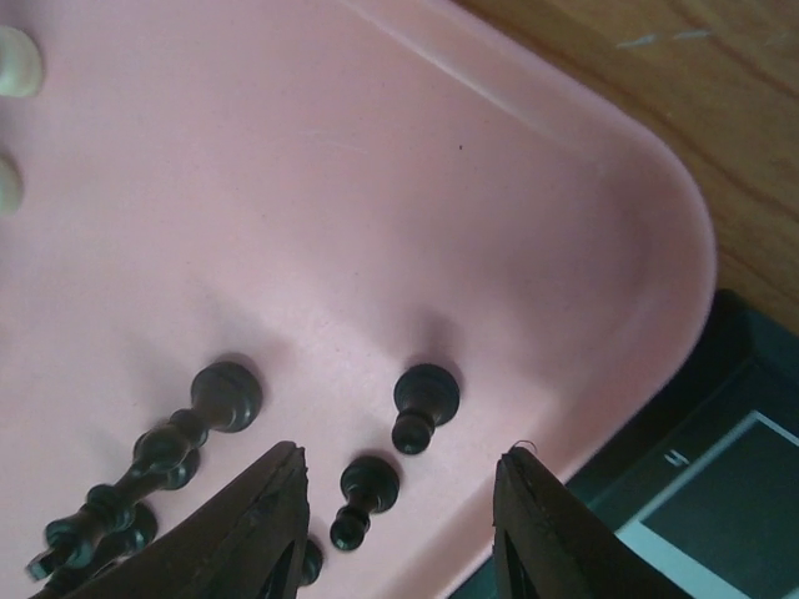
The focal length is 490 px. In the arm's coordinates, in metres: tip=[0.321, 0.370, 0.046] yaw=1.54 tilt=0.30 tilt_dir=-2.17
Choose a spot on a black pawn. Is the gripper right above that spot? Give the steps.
Black pawn: at (426, 392)
Where the gripper would land: (412, 455)
Offset right in the image ≈ -0.001 m
Offset up in the image ≈ 0.006 m
Image right, in the arm's axes = (cos(yaw), sin(yaw)) = (cos(1.54), sin(1.54)) = (0.031, 1.000)
Image up, in the arm's axes = (-sin(yaw), cos(yaw)) = (-1.000, 0.031)
Move = offset right * image right + offset up * image up = -0.001 * (0.031, 1.000) + 0.006 * (-1.000, 0.031) = (-0.006, -0.001) m
Goal = tip + move = (0.321, 0.370) + (-0.006, -0.001) = (0.315, 0.369) m
Distance to move = sqrt((-0.006)^2 + (-0.001)^2) = 0.006 m
Lined up (within 0.02 m)? 0.006 < 0.02, so yes
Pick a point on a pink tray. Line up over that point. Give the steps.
Pink tray: at (342, 194)
Where the gripper would land: (412, 455)
Offset right in the image ≈ -0.022 m
Offset up in the image ≈ 0.051 m
Image right, in the arm's axes = (cos(yaw), sin(yaw)) = (cos(1.54), sin(1.54)) = (0.031, 1.000)
Image up, in the arm's axes = (-sin(yaw), cos(yaw)) = (-1.000, 0.031)
Move = offset right * image right + offset up * image up = -0.022 * (0.031, 1.000) + 0.051 * (-1.000, 0.031) = (-0.052, -0.020) m
Goal = tip + move = (0.321, 0.370) + (-0.052, -0.020) = (0.269, 0.350) m
Distance to move = sqrt((-0.052)^2 + (-0.020)^2) = 0.056 m
Lined up before moving (within 0.02 m)? 0.056 >= 0.02, so no
